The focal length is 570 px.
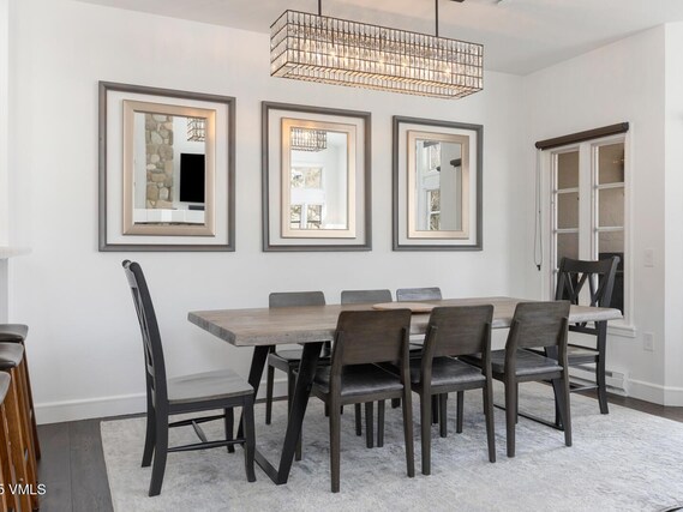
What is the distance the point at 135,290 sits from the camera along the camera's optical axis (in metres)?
2.48

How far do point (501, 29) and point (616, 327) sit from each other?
8.03ft

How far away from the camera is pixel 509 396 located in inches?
115

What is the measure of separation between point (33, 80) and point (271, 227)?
1796mm

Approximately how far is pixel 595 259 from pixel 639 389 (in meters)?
1.08

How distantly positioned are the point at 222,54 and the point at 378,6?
3.83 feet

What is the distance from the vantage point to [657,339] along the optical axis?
13.5 ft

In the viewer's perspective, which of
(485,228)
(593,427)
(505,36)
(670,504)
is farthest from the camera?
(485,228)

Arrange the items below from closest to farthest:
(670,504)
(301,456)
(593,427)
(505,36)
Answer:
(670,504) < (301,456) < (593,427) < (505,36)

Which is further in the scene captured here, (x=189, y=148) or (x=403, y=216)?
(x=403, y=216)

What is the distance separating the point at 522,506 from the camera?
93.4 inches

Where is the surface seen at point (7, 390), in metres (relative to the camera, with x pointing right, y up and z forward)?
(-1.11, -0.45, 1.89)

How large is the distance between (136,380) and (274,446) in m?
1.26

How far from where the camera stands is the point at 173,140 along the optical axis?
12.9 ft

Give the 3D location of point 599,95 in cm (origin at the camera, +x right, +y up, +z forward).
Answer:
(209, 131, 459)

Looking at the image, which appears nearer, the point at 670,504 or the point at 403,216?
the point at 670,504

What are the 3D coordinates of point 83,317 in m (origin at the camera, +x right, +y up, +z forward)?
(-1.67, -0.40, 3.68)

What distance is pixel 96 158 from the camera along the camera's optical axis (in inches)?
146

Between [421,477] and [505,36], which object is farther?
[505,36]

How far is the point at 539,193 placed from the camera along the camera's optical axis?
205 inches

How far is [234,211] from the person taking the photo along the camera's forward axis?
4094mm

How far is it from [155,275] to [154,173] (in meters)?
0.70

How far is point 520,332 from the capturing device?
9.75 ft
